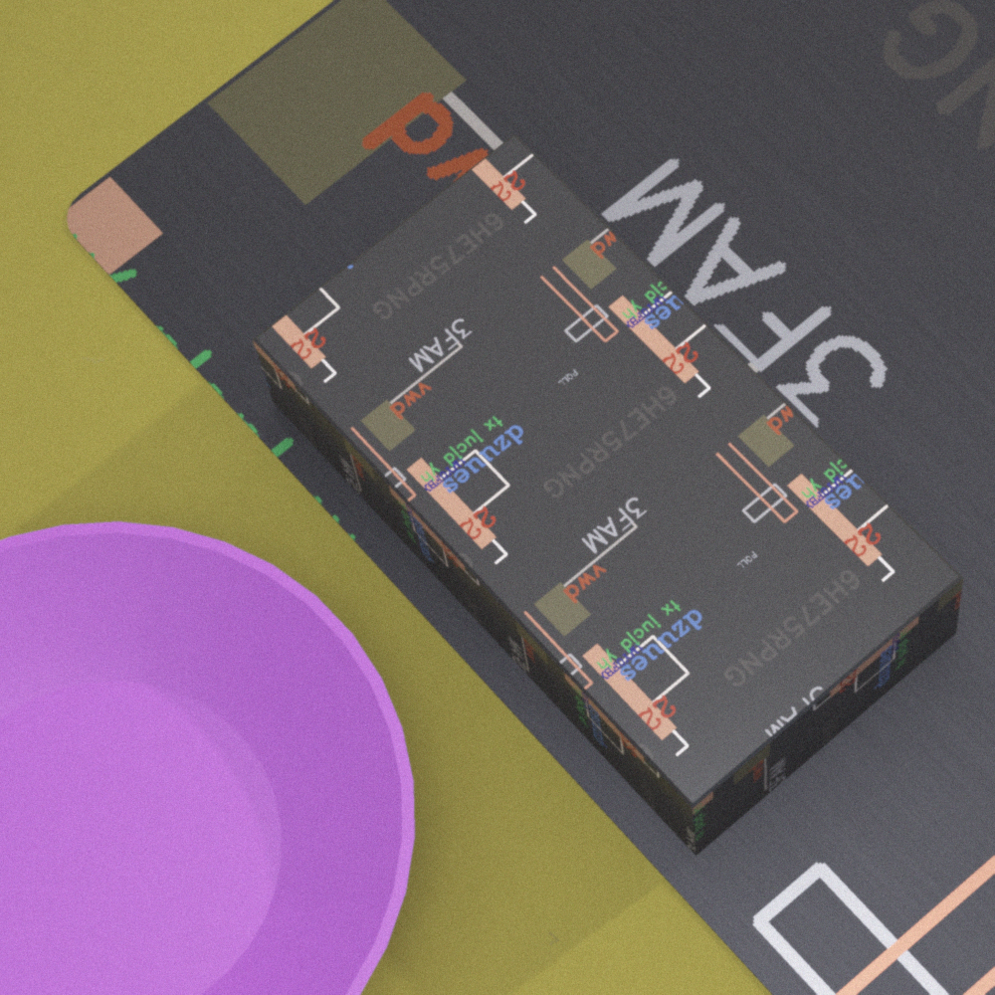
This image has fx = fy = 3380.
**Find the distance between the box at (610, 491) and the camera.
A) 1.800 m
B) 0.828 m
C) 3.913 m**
B

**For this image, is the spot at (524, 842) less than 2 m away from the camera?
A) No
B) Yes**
B

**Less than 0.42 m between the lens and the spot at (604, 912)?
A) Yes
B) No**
B

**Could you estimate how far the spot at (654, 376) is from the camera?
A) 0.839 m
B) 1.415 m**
A

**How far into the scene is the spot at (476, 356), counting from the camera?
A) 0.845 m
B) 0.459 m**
A

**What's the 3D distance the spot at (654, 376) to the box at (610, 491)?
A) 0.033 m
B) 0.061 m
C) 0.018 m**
A

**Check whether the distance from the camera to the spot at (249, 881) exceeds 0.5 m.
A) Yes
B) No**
A

